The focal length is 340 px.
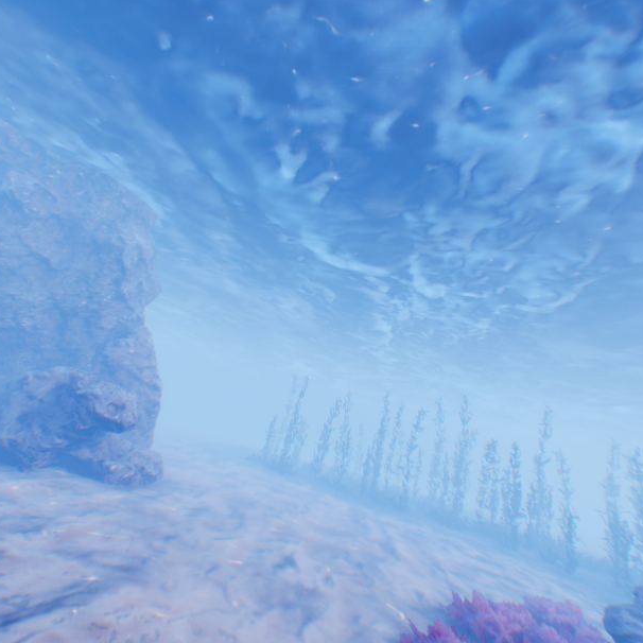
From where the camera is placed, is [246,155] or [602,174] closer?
[602,174]

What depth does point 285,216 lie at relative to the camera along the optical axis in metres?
16.9

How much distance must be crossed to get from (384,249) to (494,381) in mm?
24724

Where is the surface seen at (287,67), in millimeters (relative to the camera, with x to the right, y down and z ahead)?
(-997, -7393, 9861)

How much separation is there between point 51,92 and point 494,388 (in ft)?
137

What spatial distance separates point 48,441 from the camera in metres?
10.5

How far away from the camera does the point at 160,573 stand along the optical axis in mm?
6457

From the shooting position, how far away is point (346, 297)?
957 inches

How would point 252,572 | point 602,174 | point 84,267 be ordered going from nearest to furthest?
point 252,572, point 602,174, point 84,267

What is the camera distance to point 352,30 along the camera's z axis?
855 cm

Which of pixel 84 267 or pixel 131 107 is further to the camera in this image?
pixel 84 267

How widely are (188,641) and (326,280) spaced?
758 inches

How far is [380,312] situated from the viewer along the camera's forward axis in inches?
996

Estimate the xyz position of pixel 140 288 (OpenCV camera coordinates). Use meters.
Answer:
(-9.40, -1.74, 17.75)

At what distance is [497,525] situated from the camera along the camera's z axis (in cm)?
2371

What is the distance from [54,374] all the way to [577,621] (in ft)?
54.8

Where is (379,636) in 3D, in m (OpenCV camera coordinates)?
(1.07, 5.79, 6.26)

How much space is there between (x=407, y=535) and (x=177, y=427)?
34219 mm

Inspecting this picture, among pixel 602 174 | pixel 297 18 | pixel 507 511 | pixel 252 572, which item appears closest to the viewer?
pixel 252 572

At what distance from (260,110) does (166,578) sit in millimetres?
12978

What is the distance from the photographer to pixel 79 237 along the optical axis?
15.9 metres

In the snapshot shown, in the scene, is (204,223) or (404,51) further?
(204,223)

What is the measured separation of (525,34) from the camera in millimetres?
7732
